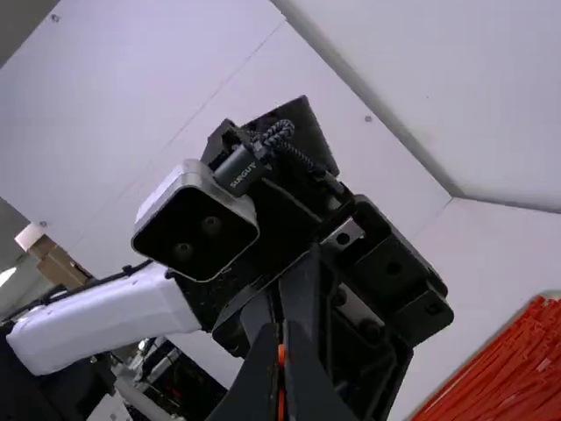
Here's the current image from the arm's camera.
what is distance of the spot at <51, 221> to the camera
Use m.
around 0.827 m

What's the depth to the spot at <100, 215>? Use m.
around 0.833 m

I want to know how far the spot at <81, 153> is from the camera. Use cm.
around 81.0 cm

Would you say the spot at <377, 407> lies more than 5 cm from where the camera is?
yes

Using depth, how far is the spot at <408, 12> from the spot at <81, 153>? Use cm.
around 74.9 cm

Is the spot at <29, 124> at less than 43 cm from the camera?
no

